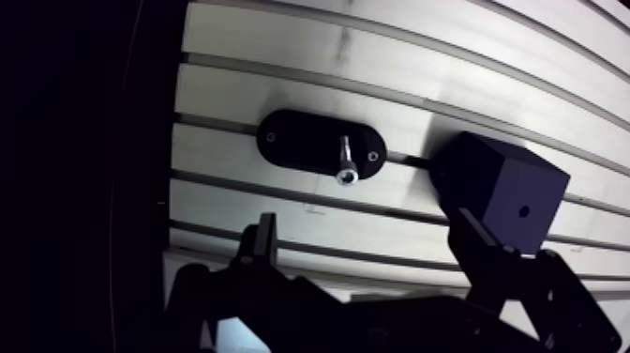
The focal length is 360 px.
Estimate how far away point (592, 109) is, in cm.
28.1
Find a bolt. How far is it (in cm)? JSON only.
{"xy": [346, 161], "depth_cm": 25.0}
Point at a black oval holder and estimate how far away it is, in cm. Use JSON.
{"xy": [291, 145], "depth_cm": 27.6}
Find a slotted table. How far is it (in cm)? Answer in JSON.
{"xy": [374, 57], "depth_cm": 26.4}
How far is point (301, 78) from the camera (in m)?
0.276
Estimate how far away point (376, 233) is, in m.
0.322
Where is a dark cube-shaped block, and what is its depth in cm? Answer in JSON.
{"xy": [511, 188], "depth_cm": 23.0}
